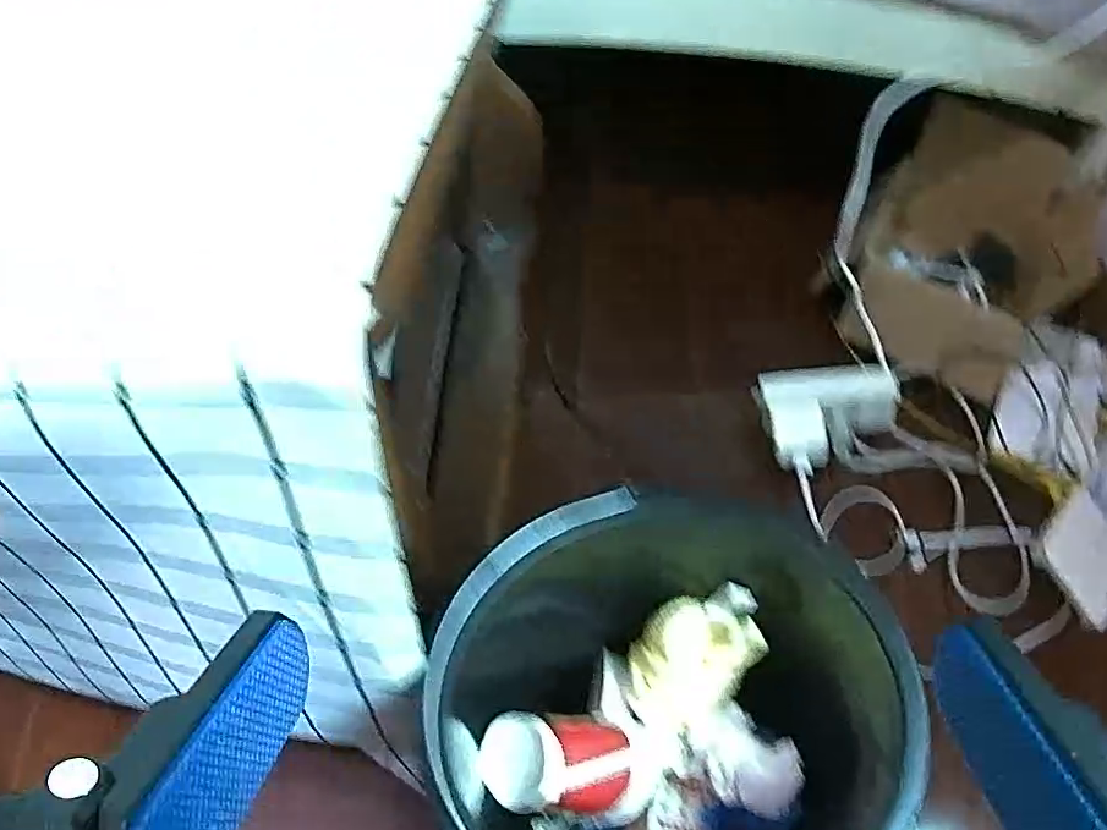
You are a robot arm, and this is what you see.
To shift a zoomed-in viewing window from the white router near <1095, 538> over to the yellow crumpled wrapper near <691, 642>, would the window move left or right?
left

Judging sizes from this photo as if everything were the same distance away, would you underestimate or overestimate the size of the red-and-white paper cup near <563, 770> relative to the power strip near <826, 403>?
overestimate

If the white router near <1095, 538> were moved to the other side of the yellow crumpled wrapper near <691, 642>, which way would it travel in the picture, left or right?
left

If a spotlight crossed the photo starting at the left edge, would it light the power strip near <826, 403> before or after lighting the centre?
after

